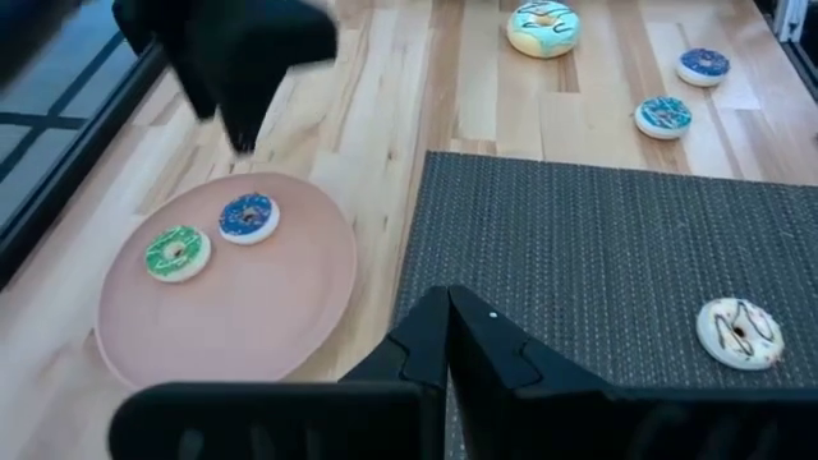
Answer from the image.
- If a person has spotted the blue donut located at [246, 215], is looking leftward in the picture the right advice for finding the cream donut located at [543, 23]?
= no
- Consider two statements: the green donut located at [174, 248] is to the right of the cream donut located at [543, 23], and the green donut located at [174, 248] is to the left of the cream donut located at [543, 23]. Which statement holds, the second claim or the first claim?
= the second claim
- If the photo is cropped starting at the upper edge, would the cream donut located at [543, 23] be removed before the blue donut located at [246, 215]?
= yes
